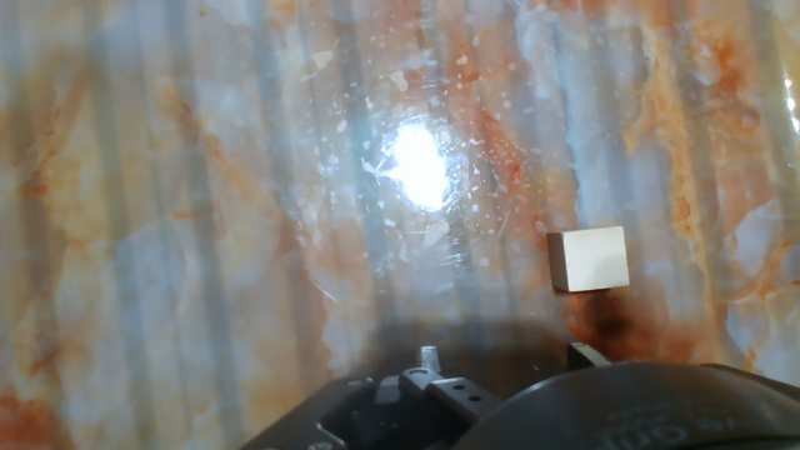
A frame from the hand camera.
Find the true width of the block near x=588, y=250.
~39 mm
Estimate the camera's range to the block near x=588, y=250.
~301 mm
